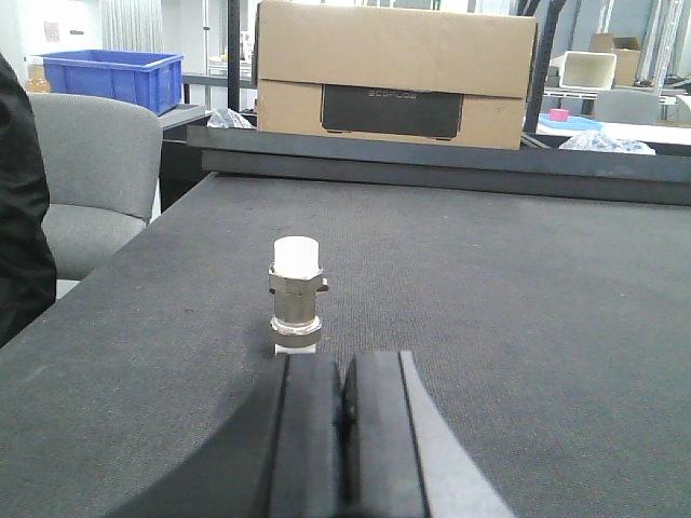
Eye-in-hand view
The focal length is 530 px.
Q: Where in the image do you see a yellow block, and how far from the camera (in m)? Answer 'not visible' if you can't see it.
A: not visible
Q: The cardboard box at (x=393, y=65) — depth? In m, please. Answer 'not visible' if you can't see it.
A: 0.897
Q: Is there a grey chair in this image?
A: yes
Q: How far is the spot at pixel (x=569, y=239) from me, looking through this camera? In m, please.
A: 0.725
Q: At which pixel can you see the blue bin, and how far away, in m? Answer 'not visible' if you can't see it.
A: (x=108, y=76), 1.439 m
